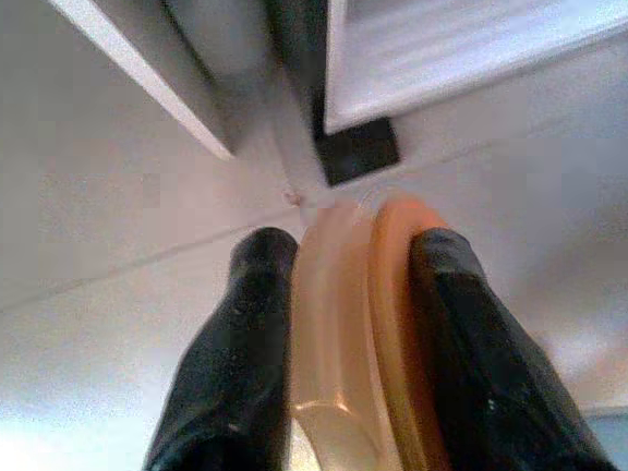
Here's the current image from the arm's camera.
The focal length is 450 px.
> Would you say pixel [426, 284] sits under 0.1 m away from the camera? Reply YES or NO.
YES
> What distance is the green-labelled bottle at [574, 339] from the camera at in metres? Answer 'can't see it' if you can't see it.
can't see it
